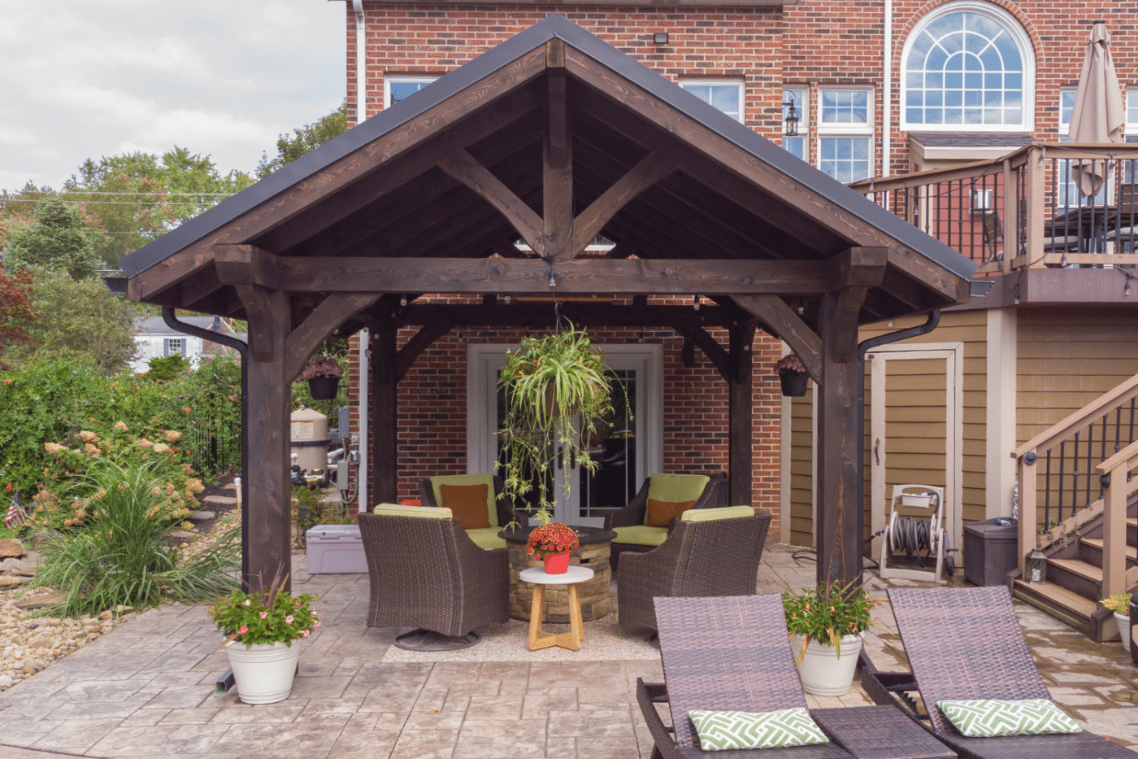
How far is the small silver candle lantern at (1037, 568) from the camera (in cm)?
611.3
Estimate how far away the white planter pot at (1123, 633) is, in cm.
482.8
